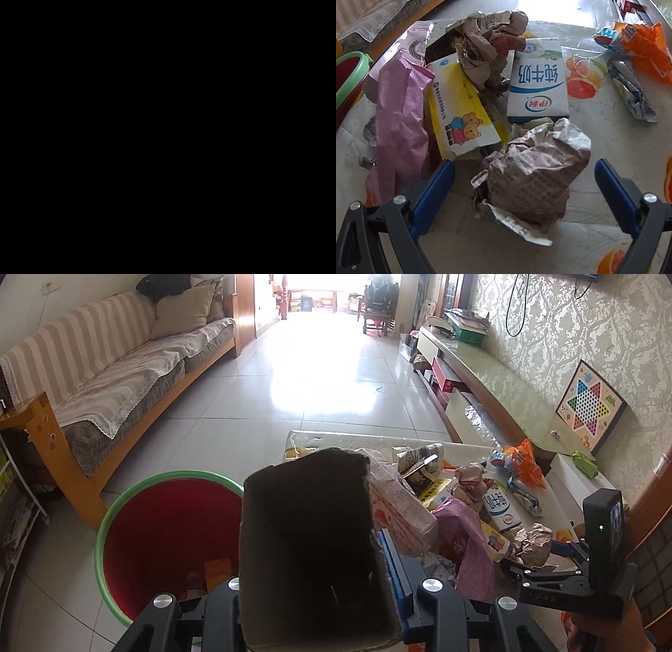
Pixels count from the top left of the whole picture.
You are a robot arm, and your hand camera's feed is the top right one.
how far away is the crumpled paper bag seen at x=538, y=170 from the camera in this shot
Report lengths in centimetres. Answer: 8.4 cm
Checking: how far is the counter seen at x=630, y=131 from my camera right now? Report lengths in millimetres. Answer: 153 mm
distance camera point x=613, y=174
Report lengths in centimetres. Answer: 8.6 cm
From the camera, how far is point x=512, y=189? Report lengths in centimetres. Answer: 9.1 cm
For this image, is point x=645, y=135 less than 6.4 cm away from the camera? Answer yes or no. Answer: No
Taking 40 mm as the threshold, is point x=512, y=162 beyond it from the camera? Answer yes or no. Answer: Yes
